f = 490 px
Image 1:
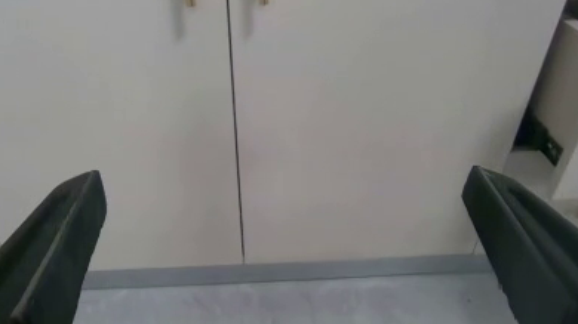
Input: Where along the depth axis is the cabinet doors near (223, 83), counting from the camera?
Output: 656 millimetres.
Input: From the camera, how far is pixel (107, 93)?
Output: 644 millimetres.
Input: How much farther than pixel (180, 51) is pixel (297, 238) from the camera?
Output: 225 millimetres.
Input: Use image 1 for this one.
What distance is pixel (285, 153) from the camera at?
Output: 735 millimetres.
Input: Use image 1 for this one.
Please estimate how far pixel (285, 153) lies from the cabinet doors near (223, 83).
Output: 147 millimetres.
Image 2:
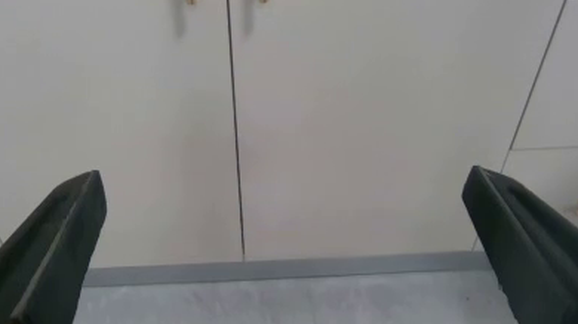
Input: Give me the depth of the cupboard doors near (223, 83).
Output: 661 millimetres.
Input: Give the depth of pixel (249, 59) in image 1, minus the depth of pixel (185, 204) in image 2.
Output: -140 millimetres.
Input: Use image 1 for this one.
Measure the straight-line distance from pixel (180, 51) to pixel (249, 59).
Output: 90 millimetres.
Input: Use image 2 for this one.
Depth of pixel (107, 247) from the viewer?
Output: 818 millimetres.
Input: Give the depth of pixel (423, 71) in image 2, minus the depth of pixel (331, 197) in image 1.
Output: -116 millimetres.
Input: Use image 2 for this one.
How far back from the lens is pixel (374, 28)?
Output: 638 millimetres.
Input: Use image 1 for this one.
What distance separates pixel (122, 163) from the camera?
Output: 711 millimetres.
